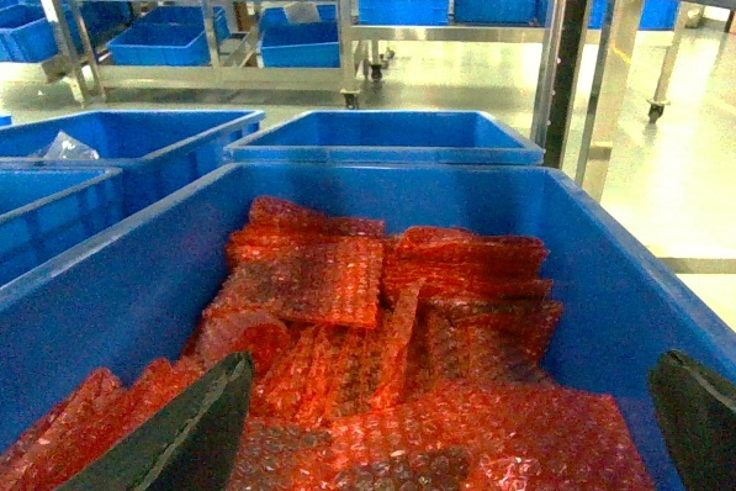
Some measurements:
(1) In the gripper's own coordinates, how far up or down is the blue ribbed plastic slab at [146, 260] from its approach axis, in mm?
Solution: 107 mm down
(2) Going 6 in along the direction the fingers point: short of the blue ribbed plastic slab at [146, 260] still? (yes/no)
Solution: Yes
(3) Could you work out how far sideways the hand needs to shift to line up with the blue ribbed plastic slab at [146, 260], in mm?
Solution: 190 mm to the left
